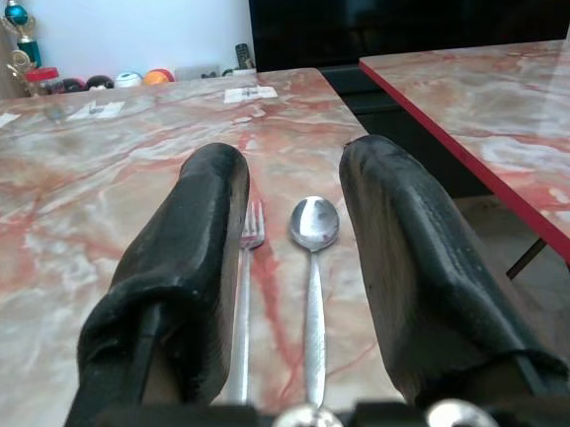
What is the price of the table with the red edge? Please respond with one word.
Unknown
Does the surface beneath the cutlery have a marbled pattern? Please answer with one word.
Yes
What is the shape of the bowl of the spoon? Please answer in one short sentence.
The bowl of the spoon is a rounded oval.
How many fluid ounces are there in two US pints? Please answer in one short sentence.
There are 32 US fluid ounces in two US pints.
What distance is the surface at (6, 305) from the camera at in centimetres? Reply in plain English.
Depth: 28.9 centimetres.
